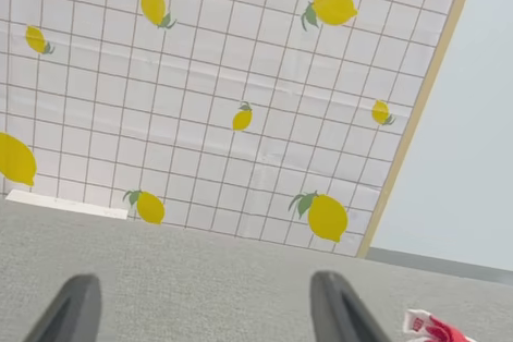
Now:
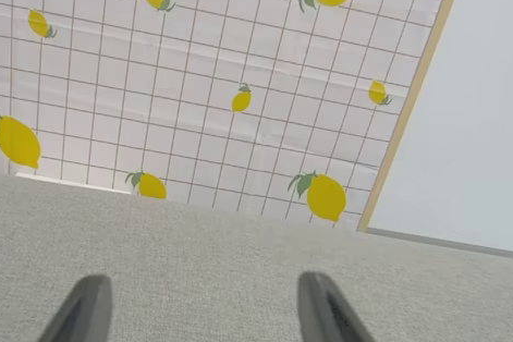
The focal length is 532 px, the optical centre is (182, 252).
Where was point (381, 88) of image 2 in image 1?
[384, 108]
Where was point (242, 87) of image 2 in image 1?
[243, 106]
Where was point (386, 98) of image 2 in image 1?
[389, 118]
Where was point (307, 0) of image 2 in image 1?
[310, 19]
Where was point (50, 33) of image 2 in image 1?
[48, 49]
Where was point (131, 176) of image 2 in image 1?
[129, 195]
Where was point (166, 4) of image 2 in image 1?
[166, 22]
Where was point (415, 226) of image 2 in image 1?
[416, 246]
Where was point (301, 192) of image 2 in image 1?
[301, 212]
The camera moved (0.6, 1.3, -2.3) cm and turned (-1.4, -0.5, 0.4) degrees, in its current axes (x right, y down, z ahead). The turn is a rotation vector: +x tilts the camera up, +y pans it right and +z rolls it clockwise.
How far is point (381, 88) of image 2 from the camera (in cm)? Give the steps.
Same point in image 1: (384, 108)
Lens distortion: small
With the camera's turn undone = (384, 108) rotated by (1.4, 0.5, -0.4) degrees = (390, 92)
Parallax in x = 390 - 381 = 9 px, too small to triangulate
Estimated depth ~ 91.4 cm
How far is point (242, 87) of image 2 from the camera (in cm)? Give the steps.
Same point in image 1: (243, 106)
Lens distortion: small
With the camera's turn undone = (243, 106) rotated by (1.4, 0.5, -0.4) degrees = (247, 91)
Parallax in x = 247 - 242 = 5 px, too small to triangulate
Estimated depth ~ 91.6 cm
